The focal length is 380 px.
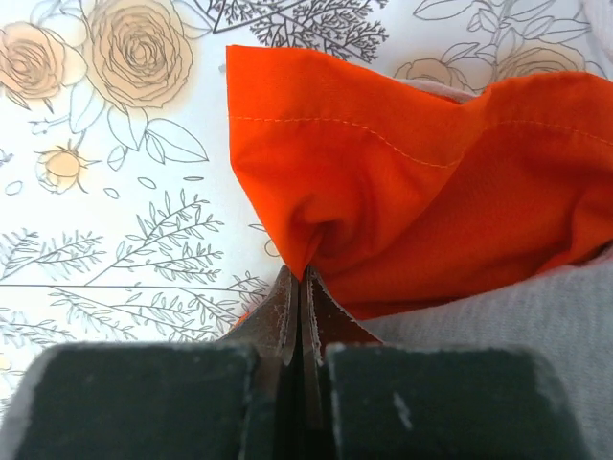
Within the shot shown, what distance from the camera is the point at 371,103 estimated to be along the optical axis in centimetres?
12.9

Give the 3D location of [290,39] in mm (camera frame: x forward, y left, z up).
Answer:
(137, 5, 71)

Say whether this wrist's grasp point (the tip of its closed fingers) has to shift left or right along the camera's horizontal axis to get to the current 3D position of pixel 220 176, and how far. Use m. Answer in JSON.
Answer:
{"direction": "left", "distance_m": 0.032}

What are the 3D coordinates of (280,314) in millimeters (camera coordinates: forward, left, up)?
(95, 6, -21)

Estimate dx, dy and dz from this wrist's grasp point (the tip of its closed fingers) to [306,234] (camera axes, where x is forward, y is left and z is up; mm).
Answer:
(-13, -3, 17)

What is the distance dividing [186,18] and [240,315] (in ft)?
0.40

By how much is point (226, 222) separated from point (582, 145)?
0.454 feet

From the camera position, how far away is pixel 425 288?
155mm

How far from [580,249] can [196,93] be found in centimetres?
16.3

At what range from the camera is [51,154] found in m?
0.15

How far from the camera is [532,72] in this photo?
14.0cm

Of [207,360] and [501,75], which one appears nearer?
[207,360]

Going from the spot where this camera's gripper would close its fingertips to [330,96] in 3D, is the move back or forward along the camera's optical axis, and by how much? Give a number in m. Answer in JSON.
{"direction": "back", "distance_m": 0.022}

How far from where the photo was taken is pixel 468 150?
13.9 cm

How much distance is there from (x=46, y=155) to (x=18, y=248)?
0.04 m

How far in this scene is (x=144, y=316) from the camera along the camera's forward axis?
0.17 meters

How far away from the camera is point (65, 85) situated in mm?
142

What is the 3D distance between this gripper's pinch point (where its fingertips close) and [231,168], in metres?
0.05

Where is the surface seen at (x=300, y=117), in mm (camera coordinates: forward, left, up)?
(130, 2, 39)

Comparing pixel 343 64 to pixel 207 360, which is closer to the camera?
pixel 207 360

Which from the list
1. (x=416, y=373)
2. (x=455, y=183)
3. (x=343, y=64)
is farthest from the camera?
(x=455, y=183)

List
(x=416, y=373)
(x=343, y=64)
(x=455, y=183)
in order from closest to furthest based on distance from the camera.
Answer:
(x=416, y=373), (x=343, y=64), (x=455, y=183)

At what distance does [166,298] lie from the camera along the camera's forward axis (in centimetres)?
16.6

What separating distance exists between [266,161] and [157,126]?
48 mm

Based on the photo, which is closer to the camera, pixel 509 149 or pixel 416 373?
pixel 416 373

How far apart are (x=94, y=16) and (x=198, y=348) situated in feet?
0.49

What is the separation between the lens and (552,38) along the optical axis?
13.7 cm
